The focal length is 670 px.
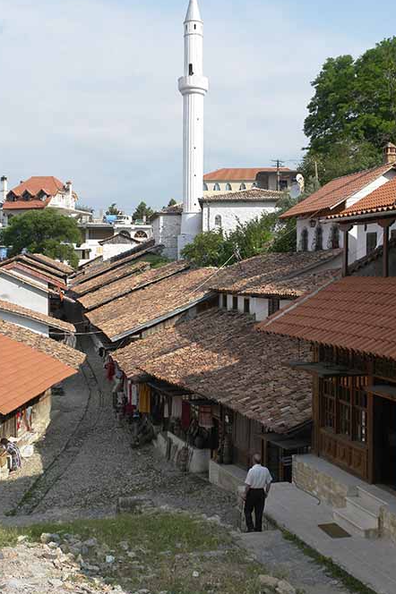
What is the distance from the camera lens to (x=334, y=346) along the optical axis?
426 inches

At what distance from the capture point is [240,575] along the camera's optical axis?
912cm

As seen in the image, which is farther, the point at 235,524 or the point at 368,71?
the point at 368,71

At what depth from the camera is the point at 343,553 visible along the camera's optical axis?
32.6 ft

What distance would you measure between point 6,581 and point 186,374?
9.82 metres

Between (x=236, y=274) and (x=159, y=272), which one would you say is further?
(x=159, y=272)

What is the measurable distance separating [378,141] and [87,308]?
2162 centimetres

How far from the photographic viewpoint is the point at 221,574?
9168 millimetres

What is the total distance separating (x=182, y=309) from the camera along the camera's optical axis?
25459 millimetres

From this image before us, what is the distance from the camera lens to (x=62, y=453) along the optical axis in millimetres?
21112

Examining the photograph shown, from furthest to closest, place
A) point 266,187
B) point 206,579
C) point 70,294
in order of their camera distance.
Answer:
point 266,187, point 70,294, point 206,579

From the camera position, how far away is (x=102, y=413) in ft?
88.1

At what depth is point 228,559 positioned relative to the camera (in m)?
9.82

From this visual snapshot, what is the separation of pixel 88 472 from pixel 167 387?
10.8ft

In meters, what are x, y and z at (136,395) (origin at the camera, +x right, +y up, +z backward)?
(-2.15, -3.47, -23.66)

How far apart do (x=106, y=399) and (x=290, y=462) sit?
16130 mm

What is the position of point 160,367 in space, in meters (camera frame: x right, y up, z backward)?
(-1.06, -2.00, -19.22)

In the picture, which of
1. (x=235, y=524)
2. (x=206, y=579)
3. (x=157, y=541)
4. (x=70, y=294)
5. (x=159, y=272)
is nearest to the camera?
(x=206, y=579)

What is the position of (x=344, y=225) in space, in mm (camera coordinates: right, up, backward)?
(2983, 1450, -13712)

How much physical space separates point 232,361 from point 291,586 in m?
9.49

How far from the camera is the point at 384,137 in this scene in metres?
41.2

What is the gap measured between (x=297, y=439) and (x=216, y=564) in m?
4.72

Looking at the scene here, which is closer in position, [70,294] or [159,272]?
[159,272]
